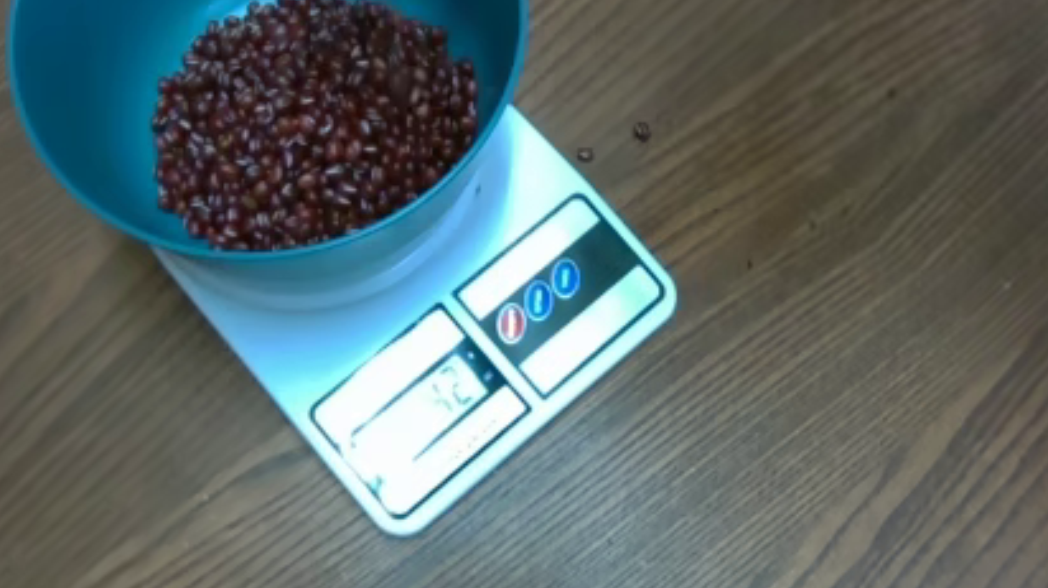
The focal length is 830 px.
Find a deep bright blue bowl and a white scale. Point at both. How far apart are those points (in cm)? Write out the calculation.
Deep bright blue bowl: at (113, 8), depth ~ 30.3 cm
White scale: at (426, 355), depth ~ 32.6 cm
Difference across the image ~ 17.1 cm
Depth difference = 32.6 - 30.3 = 2.3 cm
Straight-line distance = sqrt(difference across the image**2 + depth difference**2) = sqrt(17.1**2 + 2.3**2) = 17.3 cm
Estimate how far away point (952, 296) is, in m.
0.349
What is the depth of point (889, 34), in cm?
37.8
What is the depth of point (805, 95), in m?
0.372
